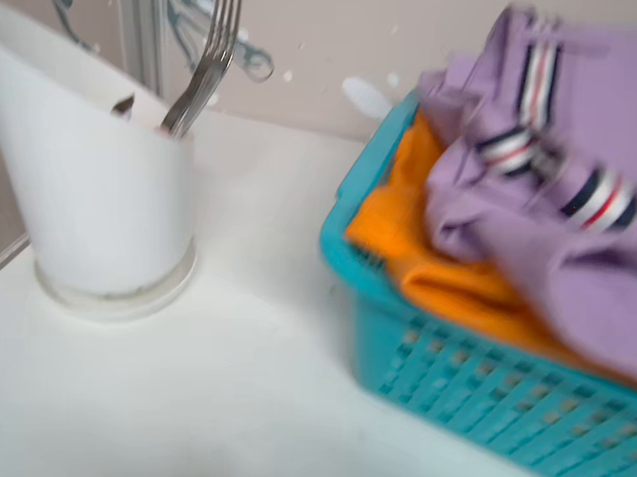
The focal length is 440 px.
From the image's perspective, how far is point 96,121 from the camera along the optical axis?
192mm

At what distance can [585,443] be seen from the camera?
0.703ft

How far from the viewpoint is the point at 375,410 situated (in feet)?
0.879

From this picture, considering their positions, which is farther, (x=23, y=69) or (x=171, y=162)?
(x=171, y=162)

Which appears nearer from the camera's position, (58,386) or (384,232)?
(384,232)

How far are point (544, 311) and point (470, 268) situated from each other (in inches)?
1.28

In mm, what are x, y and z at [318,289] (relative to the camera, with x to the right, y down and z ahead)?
(-3, 37, 340)

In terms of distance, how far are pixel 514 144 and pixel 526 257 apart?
0.219ft

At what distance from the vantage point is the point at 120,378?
0.246m

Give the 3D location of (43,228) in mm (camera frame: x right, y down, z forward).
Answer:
(-158, -6, 225)

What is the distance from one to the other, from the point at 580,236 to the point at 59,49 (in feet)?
0.943

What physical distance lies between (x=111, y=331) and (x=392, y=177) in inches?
8.01

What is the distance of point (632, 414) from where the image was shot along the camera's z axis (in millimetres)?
192

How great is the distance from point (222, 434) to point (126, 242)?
0.117m

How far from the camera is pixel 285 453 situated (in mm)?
234

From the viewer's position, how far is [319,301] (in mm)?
330

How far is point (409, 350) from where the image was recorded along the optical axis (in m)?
0.223

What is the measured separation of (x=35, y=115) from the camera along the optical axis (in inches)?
7.27

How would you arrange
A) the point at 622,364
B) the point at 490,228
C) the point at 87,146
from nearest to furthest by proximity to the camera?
the point at 622,364, the point at 490,228, the point at 87,146

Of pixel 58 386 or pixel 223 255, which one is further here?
pixel 223 255

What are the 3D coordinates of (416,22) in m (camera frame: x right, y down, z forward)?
(0.091, -0.202, 0.481)

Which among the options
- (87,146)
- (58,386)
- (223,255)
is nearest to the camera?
(87,146)

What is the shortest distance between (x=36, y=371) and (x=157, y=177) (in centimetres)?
13.7
